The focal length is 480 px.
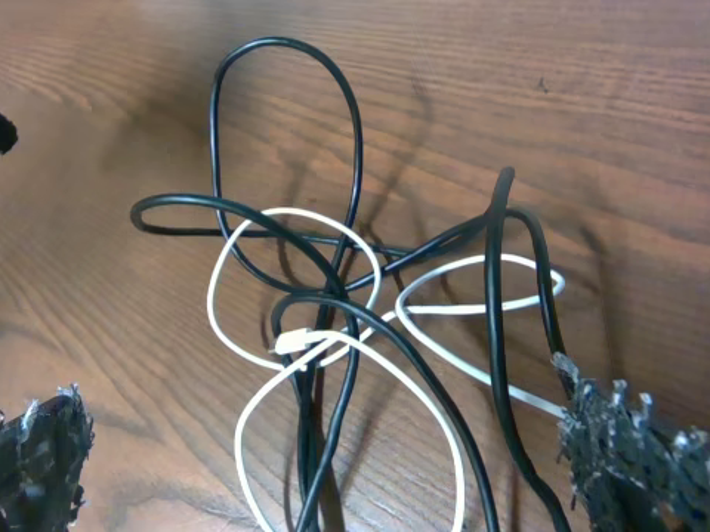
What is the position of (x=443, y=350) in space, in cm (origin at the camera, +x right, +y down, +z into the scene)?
(4.0, 3.9, 22.6)

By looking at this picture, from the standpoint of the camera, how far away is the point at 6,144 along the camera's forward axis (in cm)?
23.4

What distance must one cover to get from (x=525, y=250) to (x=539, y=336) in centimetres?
4.3

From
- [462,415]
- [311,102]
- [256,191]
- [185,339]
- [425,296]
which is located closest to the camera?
[462,415]

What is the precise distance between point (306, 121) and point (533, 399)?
0.223 metres

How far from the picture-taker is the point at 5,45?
1.922ft

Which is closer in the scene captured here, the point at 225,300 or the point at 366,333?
the point at 366,333

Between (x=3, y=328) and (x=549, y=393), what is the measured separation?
372 mm

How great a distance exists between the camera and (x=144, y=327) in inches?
11.58

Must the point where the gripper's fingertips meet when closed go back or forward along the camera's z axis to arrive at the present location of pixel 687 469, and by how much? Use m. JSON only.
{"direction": "back", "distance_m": 0.024}

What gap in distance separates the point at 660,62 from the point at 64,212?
0.420 metres

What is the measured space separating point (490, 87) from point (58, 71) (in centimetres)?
46.9

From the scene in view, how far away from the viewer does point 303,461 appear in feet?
0.721

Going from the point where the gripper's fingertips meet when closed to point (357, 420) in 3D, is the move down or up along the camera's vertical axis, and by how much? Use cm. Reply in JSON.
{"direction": "down", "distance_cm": 3.8}

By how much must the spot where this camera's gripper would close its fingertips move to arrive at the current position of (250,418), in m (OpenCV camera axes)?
(-0.045, 0.044, 0.149)

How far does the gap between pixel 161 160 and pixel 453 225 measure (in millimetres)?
237

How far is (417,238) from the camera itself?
25.8cm

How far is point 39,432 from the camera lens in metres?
0.078

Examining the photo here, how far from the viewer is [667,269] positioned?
0.698 ft

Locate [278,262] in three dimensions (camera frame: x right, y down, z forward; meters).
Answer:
(-0.045, -0.002, 0.281)

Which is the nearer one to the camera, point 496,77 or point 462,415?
point 462,415

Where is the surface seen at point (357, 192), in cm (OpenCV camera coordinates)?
(0.1, -4.1, 26.7)

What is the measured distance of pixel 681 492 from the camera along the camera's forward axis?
2.64 inches

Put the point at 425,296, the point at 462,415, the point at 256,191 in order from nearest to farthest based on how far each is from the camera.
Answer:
the point at 462,415, the point at 425,296, the point at 256,191

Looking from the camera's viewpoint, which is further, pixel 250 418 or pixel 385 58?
pixel 385 58

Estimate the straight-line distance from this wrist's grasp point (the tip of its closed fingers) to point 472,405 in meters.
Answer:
0.135

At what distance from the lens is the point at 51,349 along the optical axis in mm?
313
